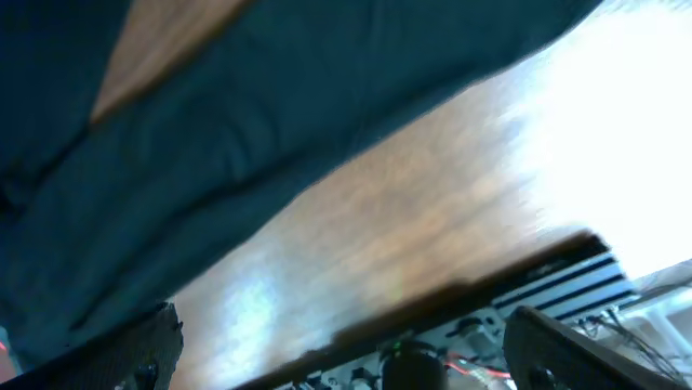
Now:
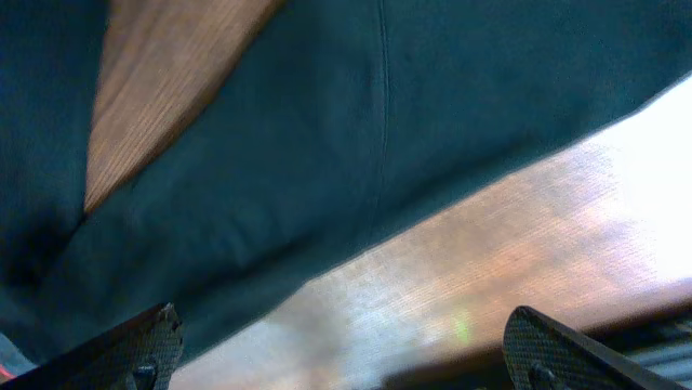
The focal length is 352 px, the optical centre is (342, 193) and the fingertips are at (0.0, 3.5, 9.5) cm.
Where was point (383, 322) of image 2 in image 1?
[334, 281]
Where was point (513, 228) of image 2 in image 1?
[430, 198]
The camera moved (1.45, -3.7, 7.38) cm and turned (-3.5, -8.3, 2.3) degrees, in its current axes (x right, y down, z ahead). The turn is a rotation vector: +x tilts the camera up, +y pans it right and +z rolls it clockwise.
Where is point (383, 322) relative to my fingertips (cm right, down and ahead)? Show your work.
Match in image 1: (334, 281)
Lens distortion: small
Corrected for the turn = (334, 281) rotated by (3.5, 8.3, -2.3) degrees = (388, 258)
Shift in y = 258 - 322 = -64 px
Pixels from centre = 258 - 193 = 65 px
Depth = (focal length * move down - pixels from centre * move ahead) / shift = (352 * (-3.7) - 65 * 7.38) / (-64) = (-1302.4 - 479.7) / (-64) = -1782.1 / (-64) = 27.8 cm
Right of the camera = (x - centre x) * depth / focal length = (383 - 342) * 27.8 / 352 = 3.2 cm
Down from the camera = (y - centre y) * depth / focal length = (322 - 193) * 27.8 / 352 = 10.2 cm
Offset = (right, down, depth) - fingertips = (3.2, 10.2, 27.8) - (0.0, 3.5, 9.5) = (3.2, 6.7, 18.3) cm
Between the fingers? no
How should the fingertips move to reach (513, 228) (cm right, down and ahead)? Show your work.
Match in image 1: (430, 198)
Lens distortion: small
Corrected for the turn = (430, 198) rotated by (3.5, 8.3, -2.3) degrees = (486, 171)
Shift in y = 171 - 228 = -57 px
Pixels from centre = 171 - 193 = -22 px
Depth = (focal length * move down - pixels from centre * move ahead) / shift = (352 * (-3.7) - (-22) * 7.38) / (-57) = (-1302.4 - (-162.36)) / (-57) = -1140.04 / (-57) = 20.0 cm
Right of the camera = (x - centre x) * depth / focal length = (513 - 342) * 20.0 / 352 = 9.7 cm
Down from the camera = (y - centre y) * depth / focal length = (228 - 193) * 20.0 / 352 = 2.0 cm
Offset = (right, down, depth) - fingertips = (9.7, 2.0, 20.0) - (0.0, 3.5, 9.5) = (9.7, -1.5, 10.5) cm
Between the fingers? no
